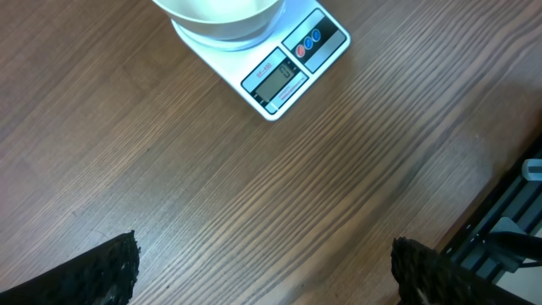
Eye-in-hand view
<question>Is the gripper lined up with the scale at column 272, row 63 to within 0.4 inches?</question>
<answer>no</answer>
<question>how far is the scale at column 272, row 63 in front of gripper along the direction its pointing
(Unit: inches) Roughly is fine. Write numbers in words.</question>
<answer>eleven inches</answer>
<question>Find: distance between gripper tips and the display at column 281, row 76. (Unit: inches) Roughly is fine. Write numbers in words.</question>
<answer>eleven inches</answer>
